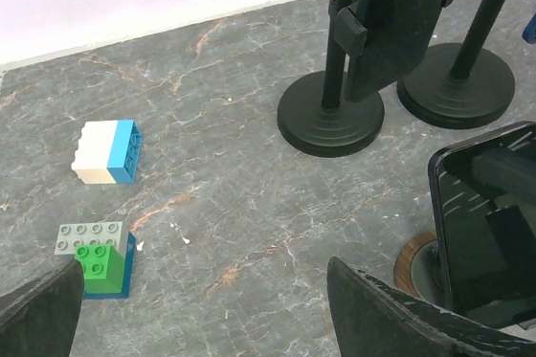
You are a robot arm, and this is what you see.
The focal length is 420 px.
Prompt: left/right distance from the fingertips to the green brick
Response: 0.094 m to the left

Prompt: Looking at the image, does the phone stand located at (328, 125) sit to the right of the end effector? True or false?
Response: true

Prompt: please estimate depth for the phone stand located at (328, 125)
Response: 0.430 m

